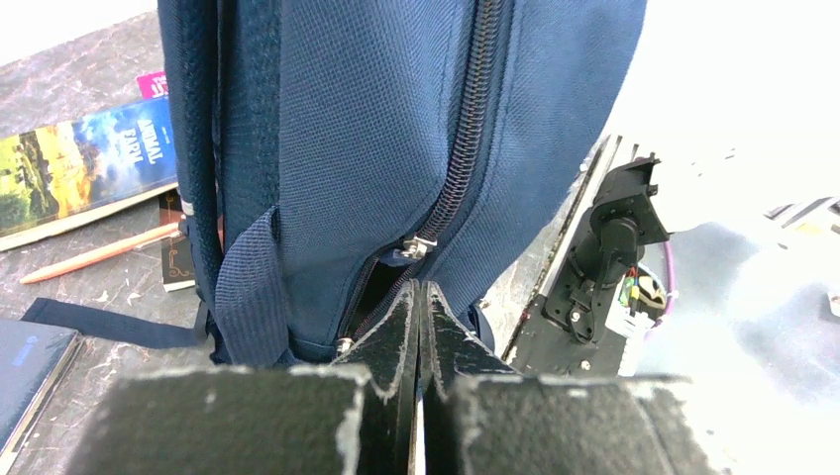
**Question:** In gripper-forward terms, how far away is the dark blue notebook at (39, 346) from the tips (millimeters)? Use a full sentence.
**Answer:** The fingertips would draw even with the dark blue notebook at (39, 346) after a forward move of 71 mm.

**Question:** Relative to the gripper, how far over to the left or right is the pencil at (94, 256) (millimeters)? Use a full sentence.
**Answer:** The sideways correction needed to align the end effector with the pencil at (94, 256) is 314 mm to the left.

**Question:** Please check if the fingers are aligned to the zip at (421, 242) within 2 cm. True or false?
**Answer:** true

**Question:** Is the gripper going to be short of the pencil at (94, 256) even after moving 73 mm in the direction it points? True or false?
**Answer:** true

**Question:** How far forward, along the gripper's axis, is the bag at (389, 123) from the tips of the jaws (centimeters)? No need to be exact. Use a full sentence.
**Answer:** Measured along the approach axis, the fingertips are short of the bag at (389, 123) by 2 cm.

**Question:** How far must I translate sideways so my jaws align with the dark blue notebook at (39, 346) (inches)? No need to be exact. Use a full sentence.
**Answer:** The lateral shift required before the jaws line up with the dark blue notebook at (39, 346) is 12 in to the left.

